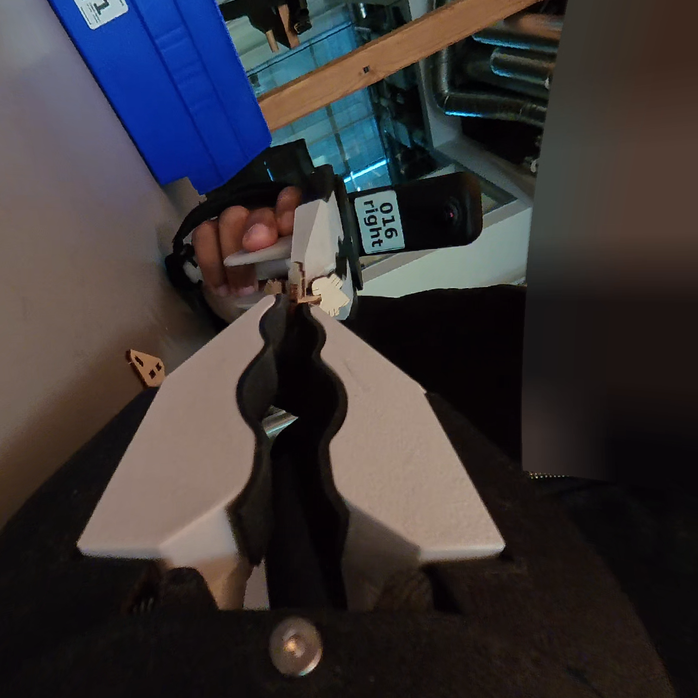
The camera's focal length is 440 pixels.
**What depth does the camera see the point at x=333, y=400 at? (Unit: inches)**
3.8 in

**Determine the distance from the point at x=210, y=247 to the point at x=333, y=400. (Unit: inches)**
7.7 in

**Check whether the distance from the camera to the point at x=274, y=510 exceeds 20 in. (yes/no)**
No

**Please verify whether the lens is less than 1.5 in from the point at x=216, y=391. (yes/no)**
No

